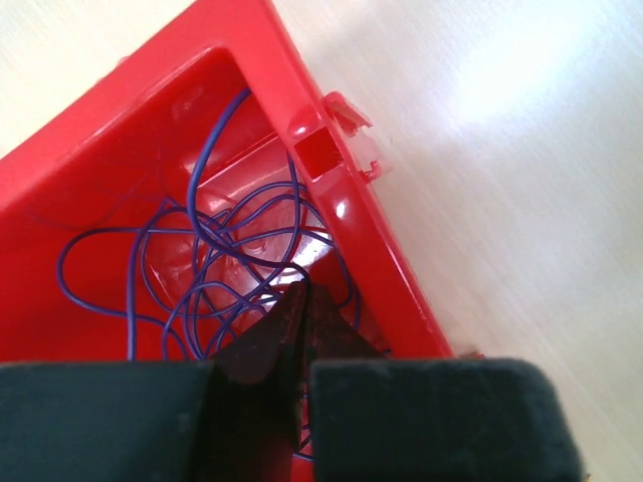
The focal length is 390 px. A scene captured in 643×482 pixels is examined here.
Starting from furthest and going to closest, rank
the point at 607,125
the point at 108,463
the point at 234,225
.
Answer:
the point at 234,225
the point at 607,125
the point at 108,463

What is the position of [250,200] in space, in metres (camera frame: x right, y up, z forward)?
(-0.029, 0.018, 0.152)

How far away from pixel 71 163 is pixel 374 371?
84mm

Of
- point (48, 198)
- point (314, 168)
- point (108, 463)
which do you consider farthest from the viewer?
point (48, 198)

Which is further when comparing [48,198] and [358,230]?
[48,198]

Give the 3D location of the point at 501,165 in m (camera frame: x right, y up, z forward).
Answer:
(0.061, 0.028, 0.133)

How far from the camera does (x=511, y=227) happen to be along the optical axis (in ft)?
0.449

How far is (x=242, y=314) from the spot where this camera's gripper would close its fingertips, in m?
0.034

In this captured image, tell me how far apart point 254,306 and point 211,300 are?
0.81 inches

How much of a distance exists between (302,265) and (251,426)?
0.104m

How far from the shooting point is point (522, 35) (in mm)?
124

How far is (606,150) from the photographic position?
12.5 cm

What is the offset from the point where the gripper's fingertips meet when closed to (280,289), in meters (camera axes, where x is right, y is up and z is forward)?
(-0.012, -0.001, 0.008)

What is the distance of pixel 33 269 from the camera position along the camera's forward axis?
0.122 m

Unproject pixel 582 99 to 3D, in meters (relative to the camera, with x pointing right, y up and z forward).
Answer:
(0.082, 0.047, 0.124)

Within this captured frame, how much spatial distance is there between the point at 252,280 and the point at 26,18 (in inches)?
5.71

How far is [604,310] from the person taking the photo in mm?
136

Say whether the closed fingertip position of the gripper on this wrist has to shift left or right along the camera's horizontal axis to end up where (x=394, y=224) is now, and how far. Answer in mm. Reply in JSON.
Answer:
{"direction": "right", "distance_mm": 32}

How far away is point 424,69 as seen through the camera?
13.3 cm

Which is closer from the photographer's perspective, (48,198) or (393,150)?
(48,198)

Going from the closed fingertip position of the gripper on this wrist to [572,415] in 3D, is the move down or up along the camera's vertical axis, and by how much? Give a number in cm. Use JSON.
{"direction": "down", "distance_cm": 4.7}

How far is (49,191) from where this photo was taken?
92 mm

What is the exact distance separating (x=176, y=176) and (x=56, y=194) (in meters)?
0.042

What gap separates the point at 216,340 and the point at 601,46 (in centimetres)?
17.3

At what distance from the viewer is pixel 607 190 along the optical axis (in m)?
0.128

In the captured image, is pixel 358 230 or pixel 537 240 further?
pixel 537 240

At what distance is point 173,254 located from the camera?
6.49 inches
